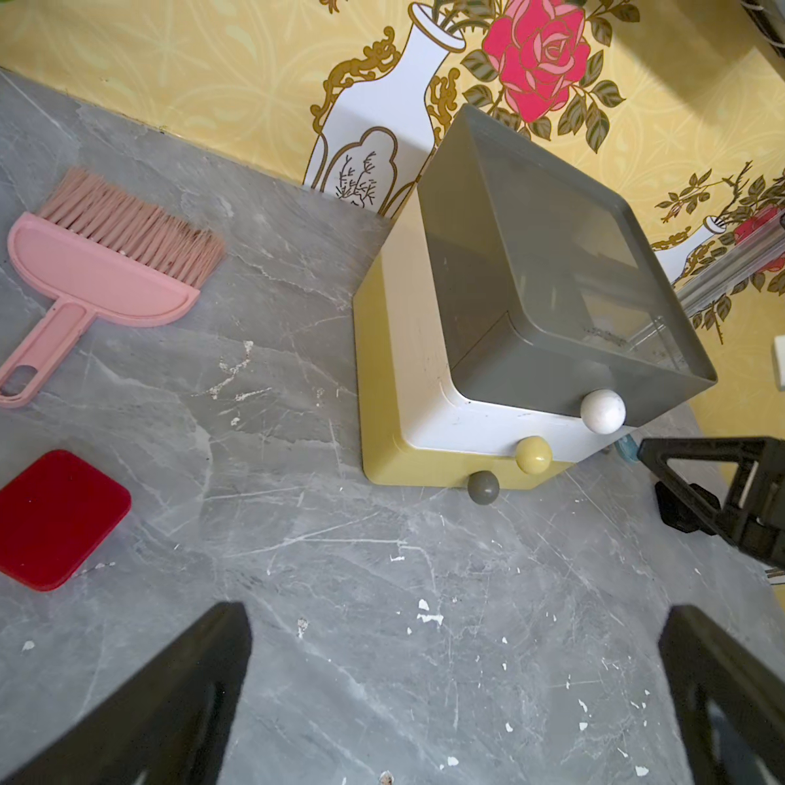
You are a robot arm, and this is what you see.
Imagine a barrier running down the left edge of the frame. Which would be nearer to it sideways, the yellowish knob near (533, 453) or the pink brush near (123, 265)?
[A] the yellowish knob [B] the pink brush
=> [B] the pink brush
If a tool sits on the left side of the yellowish knob near (533, 453) in the camera's view and pushes it sideways, will the yellowish knob near (533, 453) move away from the gripper?
[A] no [B] yes
=> [B] yes
Would the pink brush near (123, 265) survive a crop that discards the left half of the image?
[A] yes [B] no
=> [B] no
